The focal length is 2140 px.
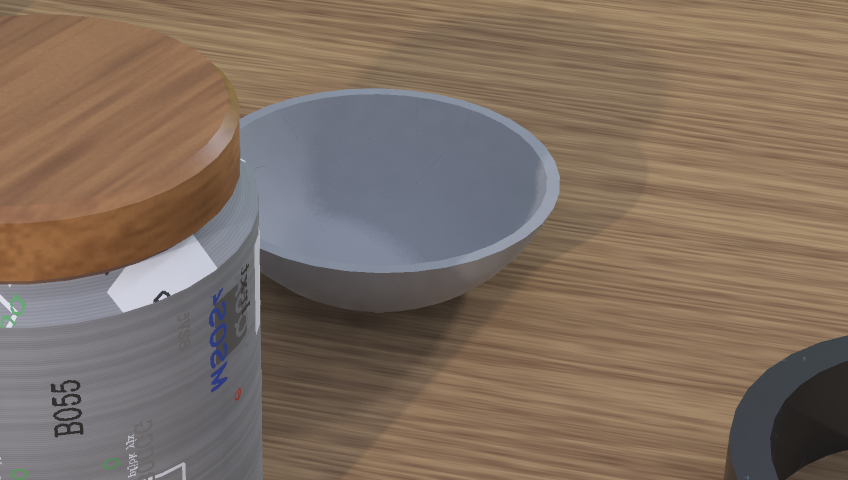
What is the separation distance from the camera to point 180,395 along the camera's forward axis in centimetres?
36.9

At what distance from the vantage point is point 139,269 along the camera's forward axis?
0.356 metres

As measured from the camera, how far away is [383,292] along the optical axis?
46.5 cm

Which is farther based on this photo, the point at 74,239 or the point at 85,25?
the point at 85,25

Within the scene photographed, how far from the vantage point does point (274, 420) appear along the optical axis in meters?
0.453

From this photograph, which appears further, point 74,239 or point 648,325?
point 648,325

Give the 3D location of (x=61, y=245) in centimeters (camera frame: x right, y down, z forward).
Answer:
(-5.8, 0.1, 34.5)

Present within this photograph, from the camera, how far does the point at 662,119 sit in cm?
57.0

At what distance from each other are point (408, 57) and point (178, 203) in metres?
0.249

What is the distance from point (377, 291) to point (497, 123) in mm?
71

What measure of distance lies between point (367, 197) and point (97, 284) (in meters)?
0.176

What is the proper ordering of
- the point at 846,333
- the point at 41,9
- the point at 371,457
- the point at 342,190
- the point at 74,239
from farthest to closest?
1. the point at 41,9
2. the point at 342,190
3. the point at 846,333
4. the point at 371,457
5. the point at 74,239

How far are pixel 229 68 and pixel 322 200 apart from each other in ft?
0.272

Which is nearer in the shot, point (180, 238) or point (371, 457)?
point (180, 238)

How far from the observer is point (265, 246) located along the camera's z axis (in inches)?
18.31

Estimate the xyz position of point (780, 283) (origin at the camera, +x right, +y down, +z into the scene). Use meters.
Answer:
(0.084, 0.010, 0.504)

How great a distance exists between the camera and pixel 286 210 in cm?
51.4

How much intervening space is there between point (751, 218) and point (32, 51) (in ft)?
0.688

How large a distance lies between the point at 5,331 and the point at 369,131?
0.191 meters

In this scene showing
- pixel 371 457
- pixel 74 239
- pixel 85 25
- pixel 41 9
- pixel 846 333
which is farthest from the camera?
pixel 41 9

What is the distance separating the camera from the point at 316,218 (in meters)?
0.515

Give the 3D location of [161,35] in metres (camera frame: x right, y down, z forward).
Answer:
(-0.048, -0.038, 0.394)

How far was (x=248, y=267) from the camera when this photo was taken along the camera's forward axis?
1.238 feet
